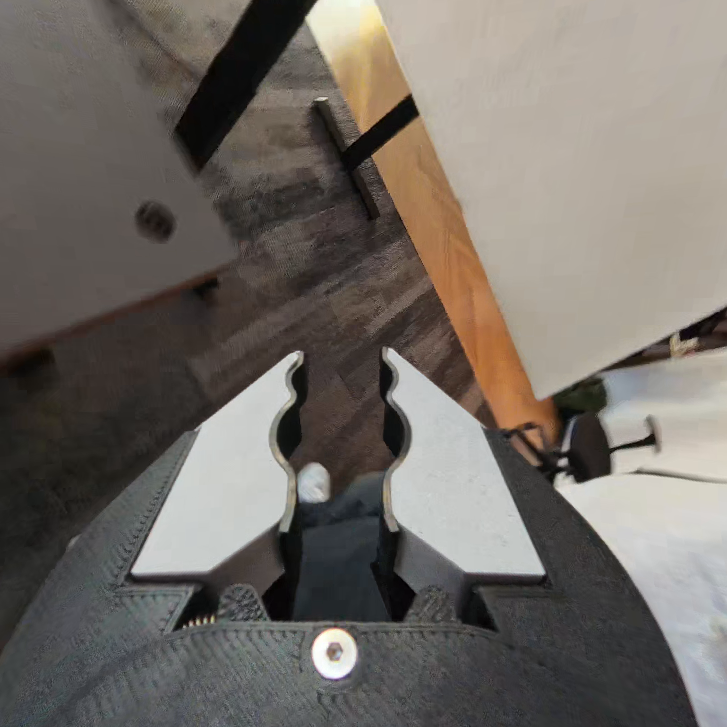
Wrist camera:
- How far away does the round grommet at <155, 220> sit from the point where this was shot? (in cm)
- Maybe 38.1 cm.
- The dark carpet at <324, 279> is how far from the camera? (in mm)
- Approximately 1578 mm.
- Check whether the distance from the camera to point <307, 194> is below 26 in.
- Nope
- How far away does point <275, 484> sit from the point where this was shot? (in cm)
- 7.8 cm, roughly.
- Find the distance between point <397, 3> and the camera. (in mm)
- About 134 mm from the camera.
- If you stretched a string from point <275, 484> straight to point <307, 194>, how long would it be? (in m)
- About 1.725 m apart.
